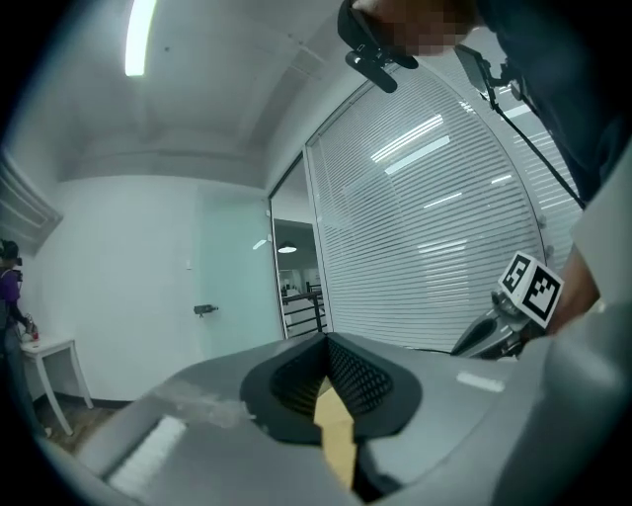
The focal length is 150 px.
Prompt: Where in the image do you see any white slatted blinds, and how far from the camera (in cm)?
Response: (434, 248), 50.6cm

